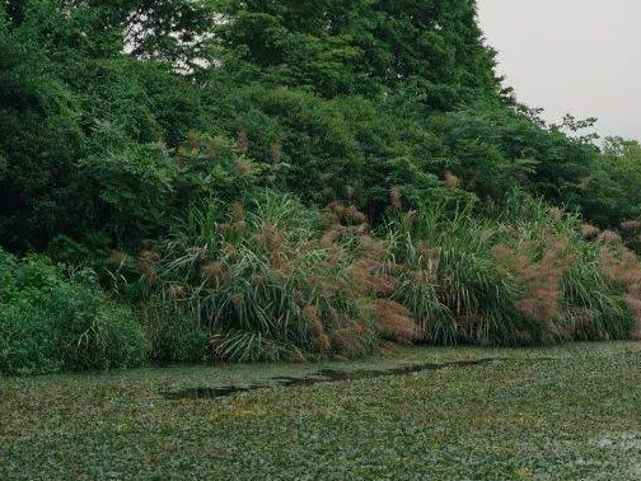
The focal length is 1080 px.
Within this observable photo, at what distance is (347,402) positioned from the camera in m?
9.27

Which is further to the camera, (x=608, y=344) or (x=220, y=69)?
(x=220, y=69)

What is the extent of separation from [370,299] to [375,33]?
1574 cm

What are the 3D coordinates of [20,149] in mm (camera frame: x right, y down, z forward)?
(-3538, -1090, 13509)

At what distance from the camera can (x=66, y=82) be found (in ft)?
50.9

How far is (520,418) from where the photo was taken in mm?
8509

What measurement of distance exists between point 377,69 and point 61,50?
38.7 ft

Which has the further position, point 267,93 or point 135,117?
point 267,93

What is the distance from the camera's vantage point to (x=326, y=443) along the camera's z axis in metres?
7.42

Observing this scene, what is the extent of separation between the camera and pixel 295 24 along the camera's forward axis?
82.7 ft

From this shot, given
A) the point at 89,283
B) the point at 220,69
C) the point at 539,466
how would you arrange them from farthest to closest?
the point at 220,69 → the point at 89,283 → the point at 539,466

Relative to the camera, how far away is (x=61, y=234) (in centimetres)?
1349

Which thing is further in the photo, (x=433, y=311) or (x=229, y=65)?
(x=229, y=65)

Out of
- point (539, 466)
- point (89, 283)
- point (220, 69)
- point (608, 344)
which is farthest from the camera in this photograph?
point (220, 69)

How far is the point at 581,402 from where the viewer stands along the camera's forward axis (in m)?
9.32

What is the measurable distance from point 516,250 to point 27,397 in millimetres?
8544

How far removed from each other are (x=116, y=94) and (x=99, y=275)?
3.40 m

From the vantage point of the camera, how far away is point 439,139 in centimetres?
1910

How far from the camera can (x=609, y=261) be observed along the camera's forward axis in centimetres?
1696

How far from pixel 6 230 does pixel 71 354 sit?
9.99 feet

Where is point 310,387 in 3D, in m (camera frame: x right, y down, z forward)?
(-0.08, 1.37, 10.21)

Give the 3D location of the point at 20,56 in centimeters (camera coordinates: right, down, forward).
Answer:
(-372, -231, 1420)

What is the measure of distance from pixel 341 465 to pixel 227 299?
5.87 m
